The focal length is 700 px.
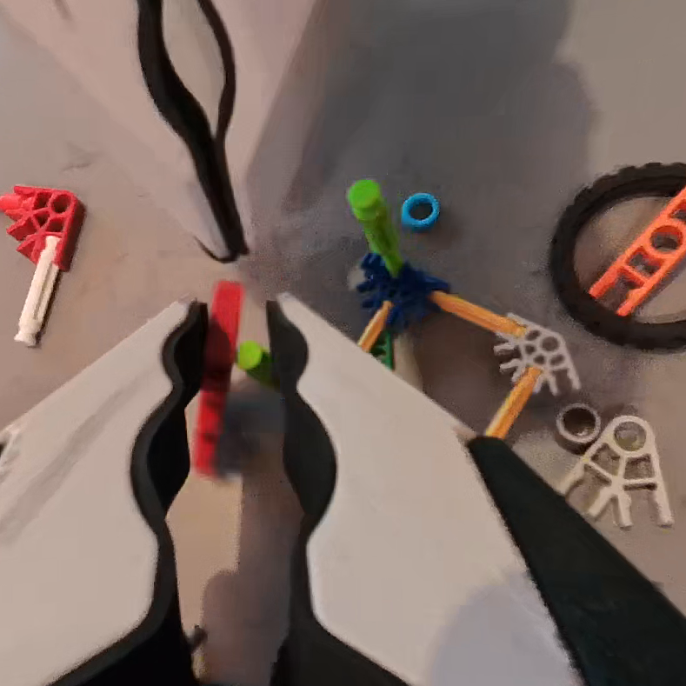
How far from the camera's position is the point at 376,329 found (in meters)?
0.176

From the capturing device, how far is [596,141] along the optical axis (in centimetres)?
19.1

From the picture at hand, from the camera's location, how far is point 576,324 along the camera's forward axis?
17.7 cm

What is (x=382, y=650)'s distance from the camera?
0.221 ft

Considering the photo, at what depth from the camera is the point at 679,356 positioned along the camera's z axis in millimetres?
172

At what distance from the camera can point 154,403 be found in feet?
0.323

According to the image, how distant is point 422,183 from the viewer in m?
0.194

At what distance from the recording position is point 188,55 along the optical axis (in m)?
0.219
